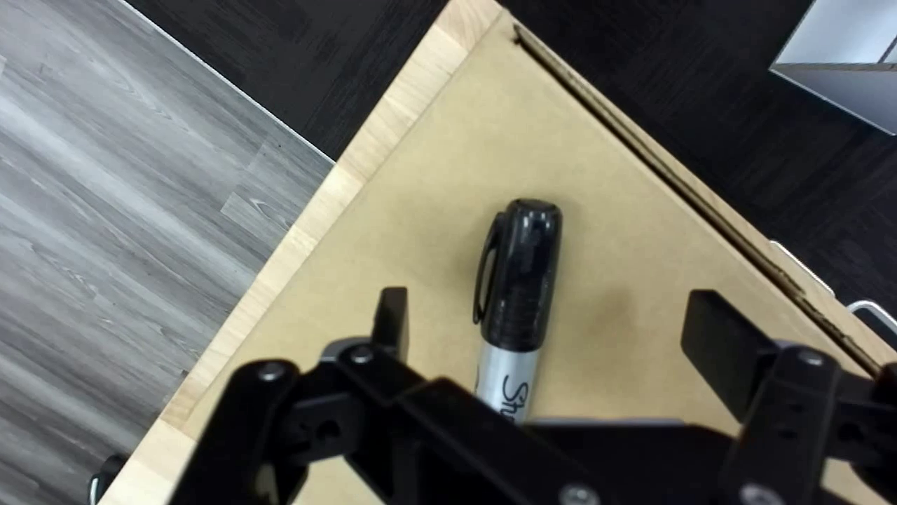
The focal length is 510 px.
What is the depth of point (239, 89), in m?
1.12
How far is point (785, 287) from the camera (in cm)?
18.8
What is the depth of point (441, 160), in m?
0.18
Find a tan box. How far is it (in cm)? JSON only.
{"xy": [518, 135], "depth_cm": 17.3}
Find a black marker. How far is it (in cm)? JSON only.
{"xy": [512, 311], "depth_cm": 17.1}
